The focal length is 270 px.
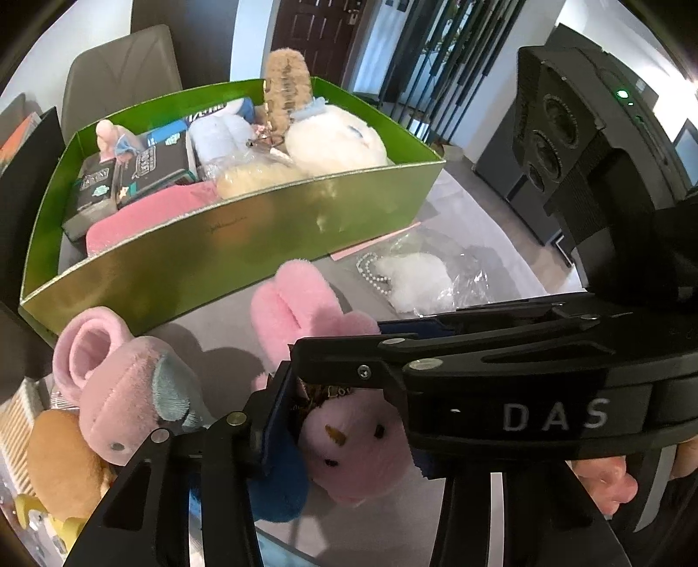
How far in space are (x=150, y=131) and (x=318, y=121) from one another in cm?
18.5

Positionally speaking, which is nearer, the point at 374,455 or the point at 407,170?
the point at 374,455

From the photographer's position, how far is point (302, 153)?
14.3 cm

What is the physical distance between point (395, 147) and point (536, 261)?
1.96 metres

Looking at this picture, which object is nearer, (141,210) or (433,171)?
(141,210)

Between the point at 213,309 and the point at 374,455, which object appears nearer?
the point at 374,455

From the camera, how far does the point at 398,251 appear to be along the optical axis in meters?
0.21

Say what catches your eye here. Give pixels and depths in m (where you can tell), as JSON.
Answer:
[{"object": "blue plush", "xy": [279, 484]}, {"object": "green box", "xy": [261, 248], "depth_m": 0.144}, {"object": "pink bunny plush", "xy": [349, 449], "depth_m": 0.096}, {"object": "orange plush", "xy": [60, 462]}]

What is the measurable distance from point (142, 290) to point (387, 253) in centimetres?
16.9

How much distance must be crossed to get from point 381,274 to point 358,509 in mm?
153

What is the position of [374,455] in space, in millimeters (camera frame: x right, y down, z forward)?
(12, 66, 97)

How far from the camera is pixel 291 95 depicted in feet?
0.63

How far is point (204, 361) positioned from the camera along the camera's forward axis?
5.38 inches

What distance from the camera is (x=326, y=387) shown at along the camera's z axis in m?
0.11

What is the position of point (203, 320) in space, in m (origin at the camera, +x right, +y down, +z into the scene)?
(-0.088, 0.015, 0.148)

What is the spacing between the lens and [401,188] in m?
0.17

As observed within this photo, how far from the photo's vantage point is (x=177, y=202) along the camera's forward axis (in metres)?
0.13

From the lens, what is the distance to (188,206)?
13.4cm
